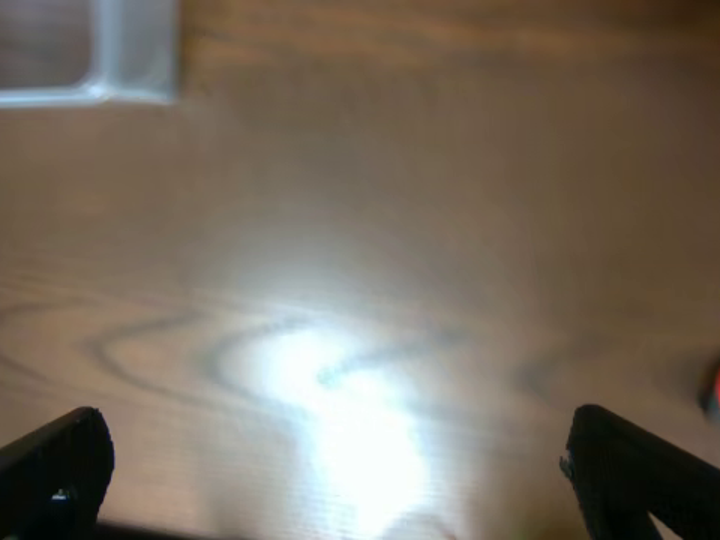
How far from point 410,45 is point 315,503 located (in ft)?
1.126

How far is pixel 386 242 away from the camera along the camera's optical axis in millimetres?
337

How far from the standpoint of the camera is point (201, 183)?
34.4 cm

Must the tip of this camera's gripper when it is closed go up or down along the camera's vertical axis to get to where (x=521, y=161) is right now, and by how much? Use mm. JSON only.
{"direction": "up", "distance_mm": 104}

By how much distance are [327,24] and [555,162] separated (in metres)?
0.171

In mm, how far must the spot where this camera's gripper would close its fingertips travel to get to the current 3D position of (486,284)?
259

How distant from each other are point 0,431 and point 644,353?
517mm

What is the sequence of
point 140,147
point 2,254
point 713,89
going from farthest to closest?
point 2,254 → point 140,147 → point 713,89

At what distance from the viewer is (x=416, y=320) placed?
346 millimetres

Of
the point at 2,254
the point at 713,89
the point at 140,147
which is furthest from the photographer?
the point at 2,254

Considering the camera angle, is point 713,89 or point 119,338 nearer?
point 713,89

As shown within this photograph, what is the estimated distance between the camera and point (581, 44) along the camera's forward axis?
0.986 ft

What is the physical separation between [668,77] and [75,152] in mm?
400

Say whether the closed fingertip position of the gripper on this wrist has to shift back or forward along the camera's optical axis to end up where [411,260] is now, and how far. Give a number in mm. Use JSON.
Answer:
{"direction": "forward", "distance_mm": 243}

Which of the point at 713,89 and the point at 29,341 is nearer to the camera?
the point at 713,89

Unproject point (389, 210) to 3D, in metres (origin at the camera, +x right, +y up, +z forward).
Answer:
(0.019, 0.040, 0.333)

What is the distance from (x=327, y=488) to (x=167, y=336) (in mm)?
173

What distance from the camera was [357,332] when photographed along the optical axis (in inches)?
13.89

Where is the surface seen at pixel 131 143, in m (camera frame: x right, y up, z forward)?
(-0.167, 0.092, 0.344)

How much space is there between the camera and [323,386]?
36.4 centimetres

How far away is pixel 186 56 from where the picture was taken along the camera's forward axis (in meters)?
0.327

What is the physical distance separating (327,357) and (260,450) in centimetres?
9.9

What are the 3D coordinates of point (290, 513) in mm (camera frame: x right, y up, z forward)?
(-57, -197, 389)

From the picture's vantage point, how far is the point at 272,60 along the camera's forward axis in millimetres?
322

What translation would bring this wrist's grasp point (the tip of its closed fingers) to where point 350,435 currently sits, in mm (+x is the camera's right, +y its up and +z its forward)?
(-2, -91, 275)

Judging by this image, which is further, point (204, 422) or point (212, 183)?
point (204, 422)

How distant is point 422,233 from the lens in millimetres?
334
